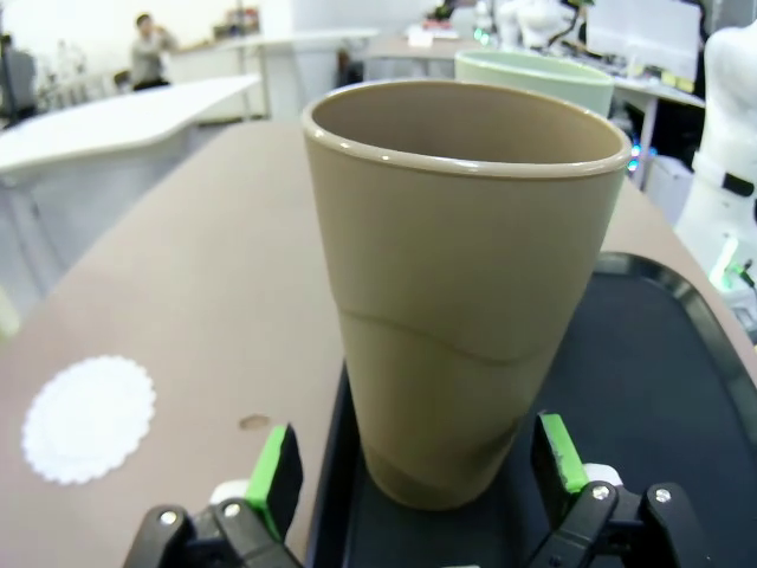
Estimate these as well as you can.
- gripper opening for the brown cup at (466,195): 67 mm
